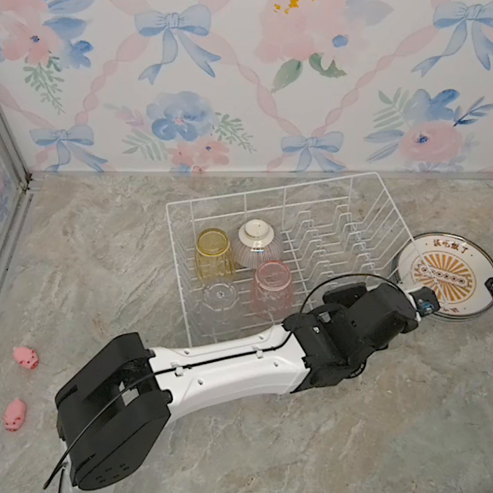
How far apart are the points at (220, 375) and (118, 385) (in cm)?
11.0
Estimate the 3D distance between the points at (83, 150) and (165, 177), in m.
0.200
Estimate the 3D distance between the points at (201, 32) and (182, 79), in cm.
11.4
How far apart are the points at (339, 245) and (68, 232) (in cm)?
57.9
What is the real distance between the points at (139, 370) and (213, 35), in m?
0.711
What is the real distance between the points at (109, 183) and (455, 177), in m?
0.822
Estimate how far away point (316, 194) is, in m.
1.199
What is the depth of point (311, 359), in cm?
57.1
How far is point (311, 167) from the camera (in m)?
1.257
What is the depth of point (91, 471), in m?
0.458
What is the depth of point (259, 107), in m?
1.126
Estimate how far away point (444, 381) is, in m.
0.917
